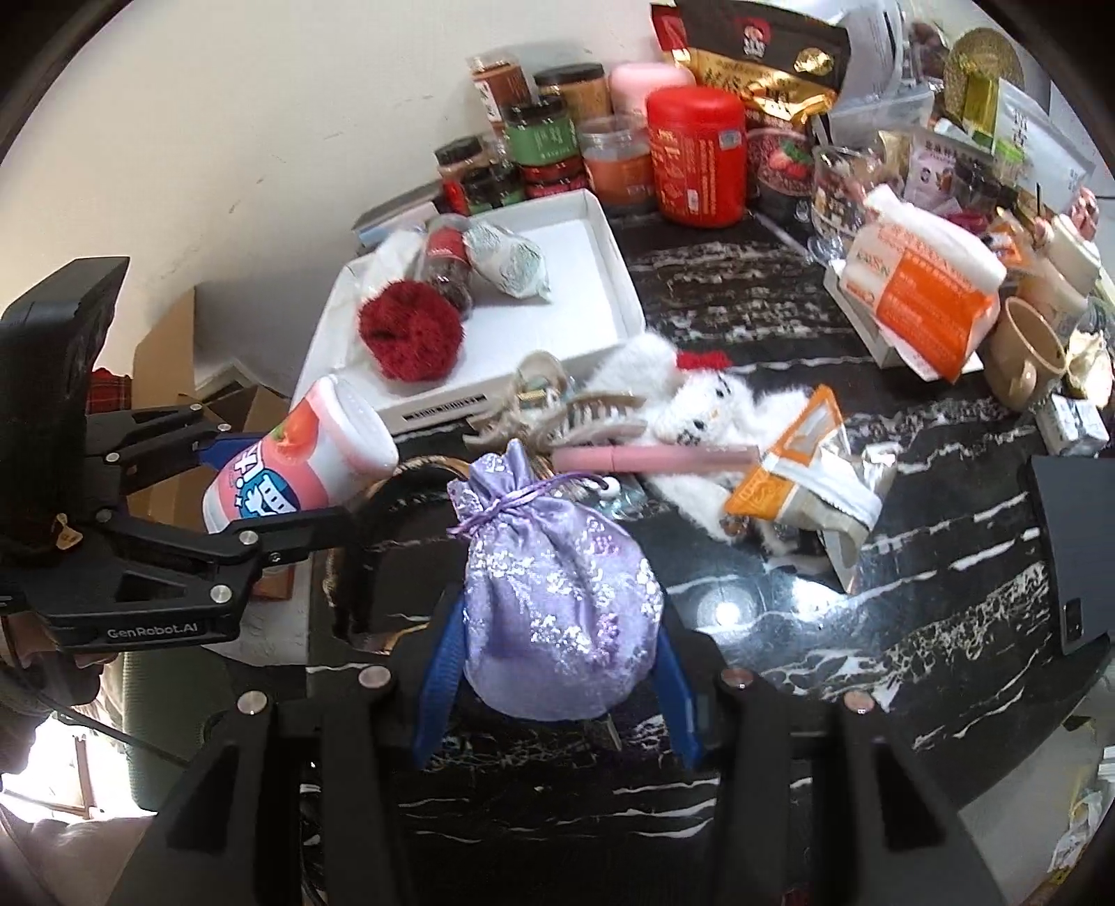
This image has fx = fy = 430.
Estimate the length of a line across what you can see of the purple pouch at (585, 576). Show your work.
Real size ≈ 4.9 cm
Edges: (464, 587), (652, 571)
Size in pixels = sqrt((652 - 464)^2 + (587 - 571)^2) = 189 px
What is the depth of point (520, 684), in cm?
10.2
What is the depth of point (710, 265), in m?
0.357
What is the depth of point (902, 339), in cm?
24.4
